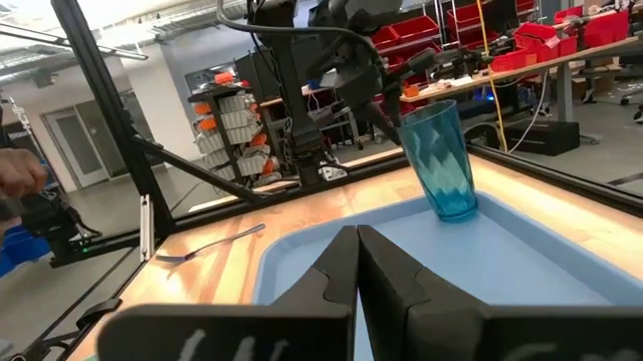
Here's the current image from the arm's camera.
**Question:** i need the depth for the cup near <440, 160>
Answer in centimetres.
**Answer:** 43.1

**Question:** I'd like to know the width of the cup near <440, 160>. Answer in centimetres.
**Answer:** 7.0

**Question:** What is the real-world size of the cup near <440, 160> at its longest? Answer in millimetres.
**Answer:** 170

